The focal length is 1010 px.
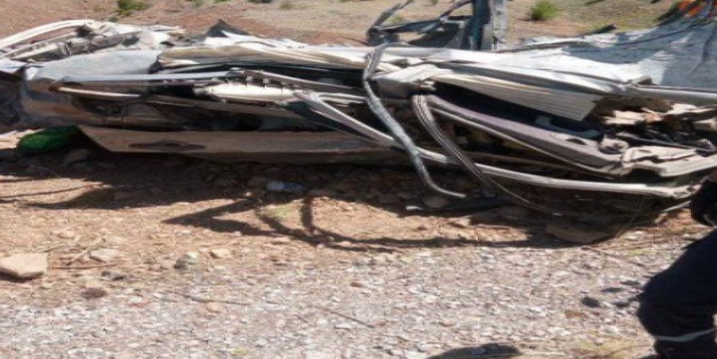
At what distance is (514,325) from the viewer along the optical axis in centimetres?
413

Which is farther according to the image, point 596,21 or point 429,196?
point 596,21

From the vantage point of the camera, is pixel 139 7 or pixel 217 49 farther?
pixel 139 7

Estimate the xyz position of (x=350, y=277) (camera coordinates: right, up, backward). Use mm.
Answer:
(-35, -459, -4705)

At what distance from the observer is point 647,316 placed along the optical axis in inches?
127

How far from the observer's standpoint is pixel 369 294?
14.8 feet

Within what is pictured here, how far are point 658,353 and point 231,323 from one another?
1.78 m

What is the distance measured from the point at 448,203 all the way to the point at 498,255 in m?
0.68

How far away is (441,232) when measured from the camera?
17.1 ft

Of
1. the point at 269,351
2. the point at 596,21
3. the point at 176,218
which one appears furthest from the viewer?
the point at 596,21

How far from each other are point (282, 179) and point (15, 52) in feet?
8.44

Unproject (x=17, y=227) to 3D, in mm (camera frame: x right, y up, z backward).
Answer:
(-1858, -258, -5533)

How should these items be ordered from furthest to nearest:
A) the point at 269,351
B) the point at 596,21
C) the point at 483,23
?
the point at 596,21, the point at 483,23, the point at 269,351

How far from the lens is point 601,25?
68.5 ft

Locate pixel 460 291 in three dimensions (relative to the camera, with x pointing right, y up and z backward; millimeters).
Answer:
(453, -498, -4480)

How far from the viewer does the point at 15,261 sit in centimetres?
491

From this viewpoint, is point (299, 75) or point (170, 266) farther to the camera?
point (299, 75)

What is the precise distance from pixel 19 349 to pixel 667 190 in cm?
313

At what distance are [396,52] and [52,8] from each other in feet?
58.8

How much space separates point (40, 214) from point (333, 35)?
440 inches

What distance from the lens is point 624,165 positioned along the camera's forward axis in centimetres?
503

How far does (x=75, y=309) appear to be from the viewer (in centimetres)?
446

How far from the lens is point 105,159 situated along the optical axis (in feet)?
21.7
